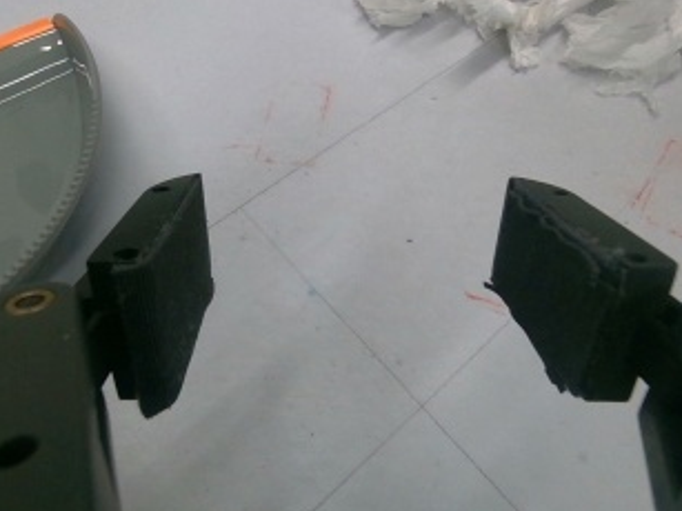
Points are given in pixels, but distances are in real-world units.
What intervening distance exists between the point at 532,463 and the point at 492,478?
0.013m

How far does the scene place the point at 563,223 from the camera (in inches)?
3.49

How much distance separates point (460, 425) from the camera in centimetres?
14.6

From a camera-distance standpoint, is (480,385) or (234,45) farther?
(234,45)

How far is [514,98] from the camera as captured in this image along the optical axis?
20.6 centimetres

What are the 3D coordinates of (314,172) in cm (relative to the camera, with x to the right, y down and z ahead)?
(-1.0, -3.2, 18.6)

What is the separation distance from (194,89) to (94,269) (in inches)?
5.78

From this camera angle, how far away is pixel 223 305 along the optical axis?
0.159 metres

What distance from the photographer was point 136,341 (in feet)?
0.260

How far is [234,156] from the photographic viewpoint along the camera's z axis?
0.615ft

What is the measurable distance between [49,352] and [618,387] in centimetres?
9.1

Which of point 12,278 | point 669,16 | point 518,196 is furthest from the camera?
point 669,16

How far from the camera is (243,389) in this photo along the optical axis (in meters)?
0.147

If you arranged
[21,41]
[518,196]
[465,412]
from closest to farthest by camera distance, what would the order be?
1. [518,196]
2. [465,412]
3. [21,41]

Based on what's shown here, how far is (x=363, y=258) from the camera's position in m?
0.170

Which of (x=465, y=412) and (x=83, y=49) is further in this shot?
(x=83, y=49)

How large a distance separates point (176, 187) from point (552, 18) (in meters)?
0.201

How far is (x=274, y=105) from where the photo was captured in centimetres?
20.0

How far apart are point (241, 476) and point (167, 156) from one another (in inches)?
4.72

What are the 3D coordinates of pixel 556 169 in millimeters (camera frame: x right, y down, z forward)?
(84, -33, 190)

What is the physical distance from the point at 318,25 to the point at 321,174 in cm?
8.4

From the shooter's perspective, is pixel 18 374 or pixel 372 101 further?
pixel 372 101

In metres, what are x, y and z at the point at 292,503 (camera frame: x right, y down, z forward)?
(-0.014, 0.069, 0.134)
